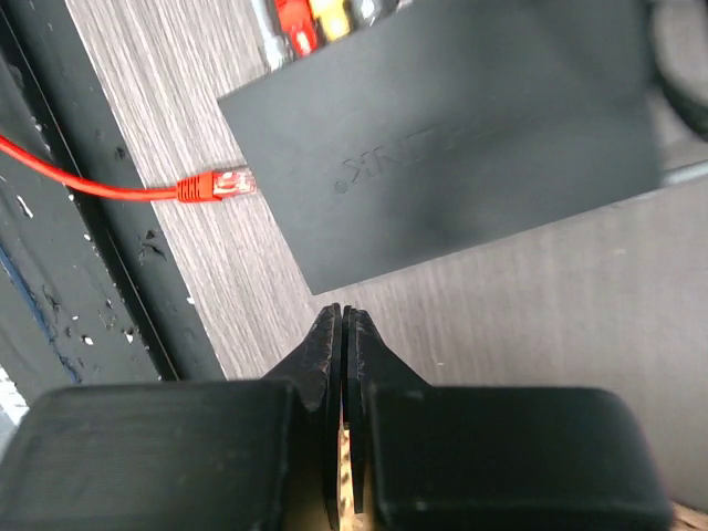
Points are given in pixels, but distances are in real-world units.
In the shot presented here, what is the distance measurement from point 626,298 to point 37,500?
0.255m

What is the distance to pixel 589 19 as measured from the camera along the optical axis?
151 mm

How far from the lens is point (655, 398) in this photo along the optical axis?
0.810ft

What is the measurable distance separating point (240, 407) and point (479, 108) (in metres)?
0.164

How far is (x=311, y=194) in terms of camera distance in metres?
0.194

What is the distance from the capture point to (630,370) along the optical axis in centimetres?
24.1

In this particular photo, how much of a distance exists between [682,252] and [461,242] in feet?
0.382

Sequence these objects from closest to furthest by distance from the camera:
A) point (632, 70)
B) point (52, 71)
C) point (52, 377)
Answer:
point (632, 70) → point (52, 71) → point (52, 377)

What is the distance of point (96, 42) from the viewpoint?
0.666 feet

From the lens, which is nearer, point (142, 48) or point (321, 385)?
point (321, 385)

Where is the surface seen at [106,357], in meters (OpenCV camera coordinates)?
(-0.161, 0.060, 0.277)

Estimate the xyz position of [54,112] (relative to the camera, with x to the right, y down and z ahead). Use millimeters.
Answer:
(-167, -85, 238)

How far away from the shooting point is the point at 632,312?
228 millimetres

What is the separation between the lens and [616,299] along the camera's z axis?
22.6cm

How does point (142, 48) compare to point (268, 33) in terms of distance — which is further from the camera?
point (142, 48)

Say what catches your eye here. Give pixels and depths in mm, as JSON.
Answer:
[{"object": "loose red plug", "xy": [216, 185], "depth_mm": 213}]

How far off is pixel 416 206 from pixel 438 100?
4.4cm

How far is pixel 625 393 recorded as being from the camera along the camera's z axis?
24.8 centimetres
